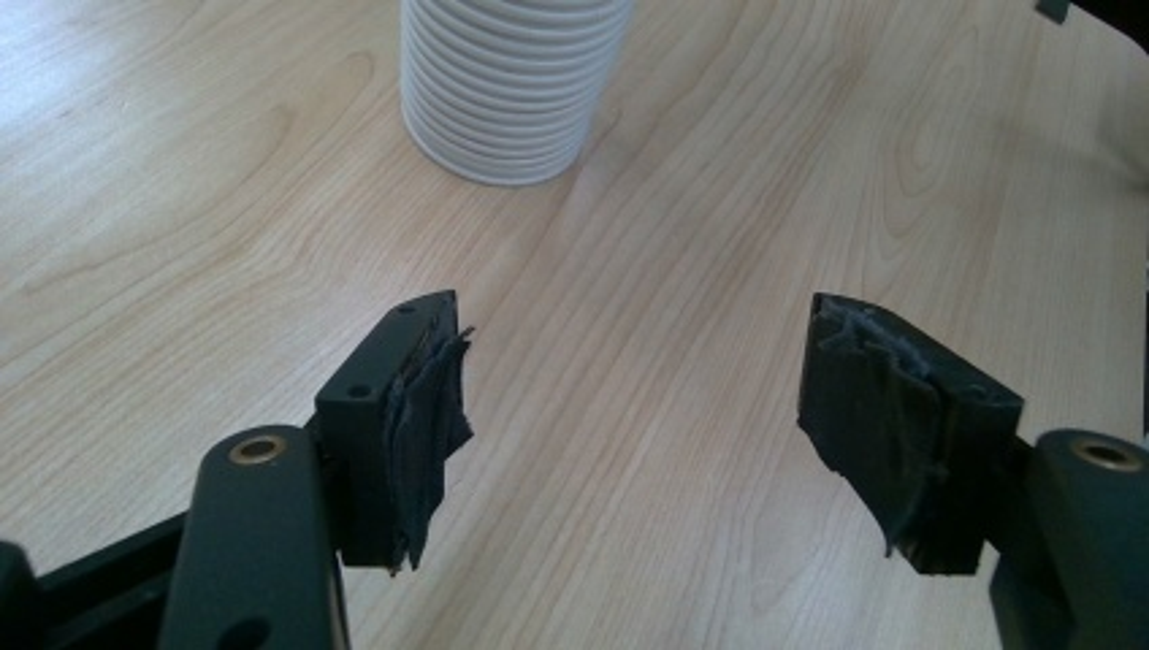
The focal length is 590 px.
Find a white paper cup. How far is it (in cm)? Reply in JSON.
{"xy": [508, 60], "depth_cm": 17.0}
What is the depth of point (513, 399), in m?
0.183
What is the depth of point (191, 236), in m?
0.182
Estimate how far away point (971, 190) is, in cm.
28.6
